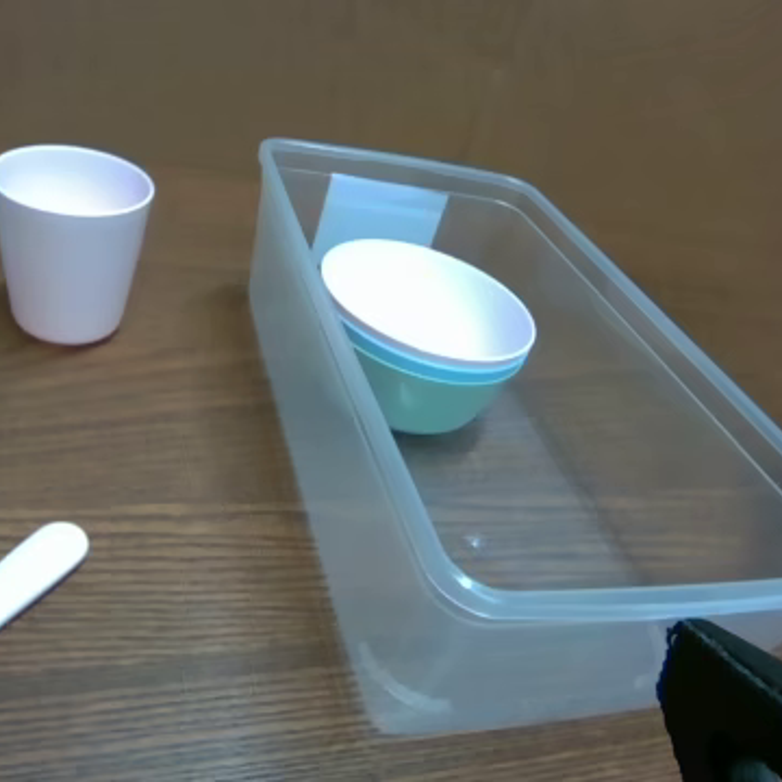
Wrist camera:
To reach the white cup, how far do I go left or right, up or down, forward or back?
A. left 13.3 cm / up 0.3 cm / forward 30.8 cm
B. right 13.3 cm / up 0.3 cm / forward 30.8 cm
A.
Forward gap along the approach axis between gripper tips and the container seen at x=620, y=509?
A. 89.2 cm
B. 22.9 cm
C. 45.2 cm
B.
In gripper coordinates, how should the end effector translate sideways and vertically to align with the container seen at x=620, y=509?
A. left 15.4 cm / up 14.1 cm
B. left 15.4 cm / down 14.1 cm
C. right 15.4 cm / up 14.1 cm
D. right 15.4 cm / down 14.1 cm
D.
